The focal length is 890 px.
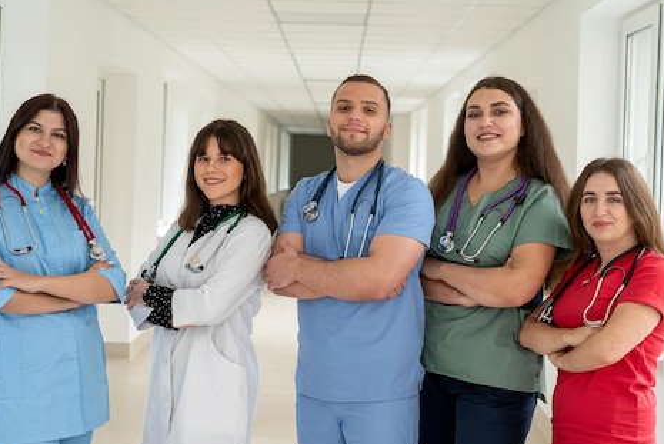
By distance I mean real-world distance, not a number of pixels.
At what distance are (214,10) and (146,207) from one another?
2.07m

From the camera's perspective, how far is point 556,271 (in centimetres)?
254

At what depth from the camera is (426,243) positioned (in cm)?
236

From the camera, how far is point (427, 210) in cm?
238

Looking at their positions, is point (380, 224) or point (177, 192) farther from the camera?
point (177, 192)

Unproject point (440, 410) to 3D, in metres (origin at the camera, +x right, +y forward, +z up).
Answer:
(0.31, 2.53, -0.53)

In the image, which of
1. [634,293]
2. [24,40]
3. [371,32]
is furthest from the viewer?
[371,32]

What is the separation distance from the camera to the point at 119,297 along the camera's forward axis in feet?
8.44

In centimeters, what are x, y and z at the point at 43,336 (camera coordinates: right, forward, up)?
(-79, 241, -31)

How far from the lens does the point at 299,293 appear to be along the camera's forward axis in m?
2.38

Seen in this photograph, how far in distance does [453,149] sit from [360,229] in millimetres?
446

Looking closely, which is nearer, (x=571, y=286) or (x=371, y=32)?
(x=571, y=286)

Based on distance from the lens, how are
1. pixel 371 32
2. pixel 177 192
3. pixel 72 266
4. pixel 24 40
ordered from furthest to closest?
pixel 177 192 → pixel 371 32 → pixel 24 40 → pixel 72 266

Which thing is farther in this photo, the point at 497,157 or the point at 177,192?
the point at 177,192

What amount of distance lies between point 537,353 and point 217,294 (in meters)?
0.88

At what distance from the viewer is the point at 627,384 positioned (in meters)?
2.16

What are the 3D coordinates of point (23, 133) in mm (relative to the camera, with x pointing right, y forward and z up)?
(-865, 2470, 248)

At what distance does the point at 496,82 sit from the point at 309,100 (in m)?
11.9

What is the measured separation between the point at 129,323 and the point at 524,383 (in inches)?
199

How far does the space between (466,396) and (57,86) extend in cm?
341

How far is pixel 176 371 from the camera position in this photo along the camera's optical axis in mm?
2349

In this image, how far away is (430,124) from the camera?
40.1ft

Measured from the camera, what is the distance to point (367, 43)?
298 inches
